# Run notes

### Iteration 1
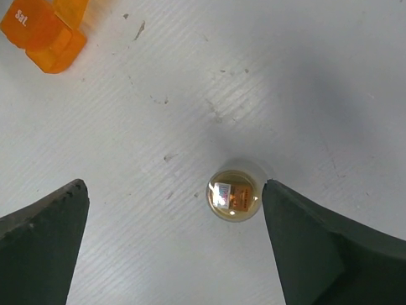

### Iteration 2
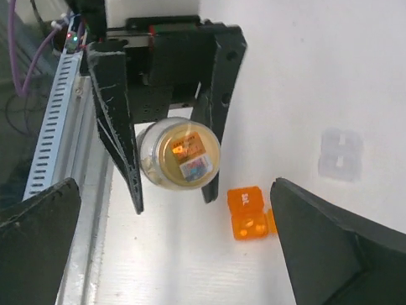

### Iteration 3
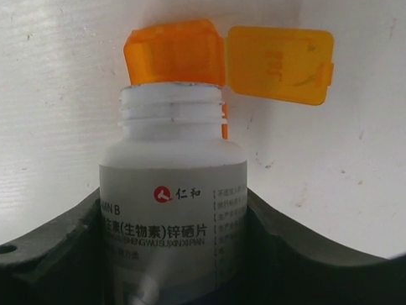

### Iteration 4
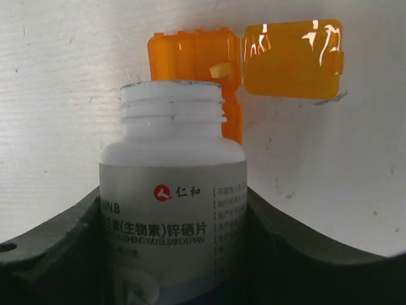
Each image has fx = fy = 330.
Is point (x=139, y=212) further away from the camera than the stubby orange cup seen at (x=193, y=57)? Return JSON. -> {"answer": false}
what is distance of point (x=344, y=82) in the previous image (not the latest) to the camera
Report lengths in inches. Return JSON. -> {"answer_in": 6.6}
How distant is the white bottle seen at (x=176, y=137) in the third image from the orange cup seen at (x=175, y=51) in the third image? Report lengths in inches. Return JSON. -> {"answer_in": 1.7}
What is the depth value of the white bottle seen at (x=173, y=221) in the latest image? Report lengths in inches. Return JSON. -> {"answer_in": 3.6}
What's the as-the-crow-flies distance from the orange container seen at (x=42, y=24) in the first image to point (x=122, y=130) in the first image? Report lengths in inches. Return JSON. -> {"answer_in": 3.9}
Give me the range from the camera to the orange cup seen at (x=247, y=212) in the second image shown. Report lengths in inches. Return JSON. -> {"answer_in": 14.8}
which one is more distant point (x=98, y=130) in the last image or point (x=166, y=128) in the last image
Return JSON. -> {"answer": "point (x=98, y=130) in the last image"}
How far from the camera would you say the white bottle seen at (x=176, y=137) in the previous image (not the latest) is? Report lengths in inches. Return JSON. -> {"answer_in": 3.8}
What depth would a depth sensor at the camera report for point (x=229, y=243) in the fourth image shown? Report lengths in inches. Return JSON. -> {"answer_in": 4.0}
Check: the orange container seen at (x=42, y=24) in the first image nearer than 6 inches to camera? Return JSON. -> {"answer": false}
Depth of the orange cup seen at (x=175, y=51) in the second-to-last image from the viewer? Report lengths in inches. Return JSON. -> {"answer_in": 4.9}
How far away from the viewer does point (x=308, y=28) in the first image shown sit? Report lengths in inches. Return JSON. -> {"answer_in": 8.7}
